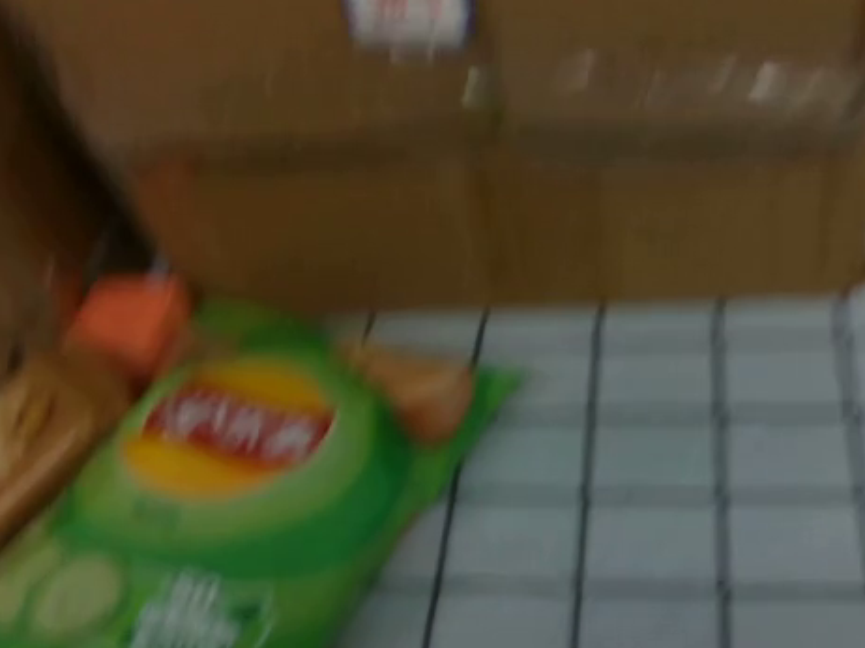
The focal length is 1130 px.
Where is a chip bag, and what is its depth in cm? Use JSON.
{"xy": [169, 605], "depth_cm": 32.5}
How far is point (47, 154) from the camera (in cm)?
42.5
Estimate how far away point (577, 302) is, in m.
0.46
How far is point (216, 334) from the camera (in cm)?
43.7
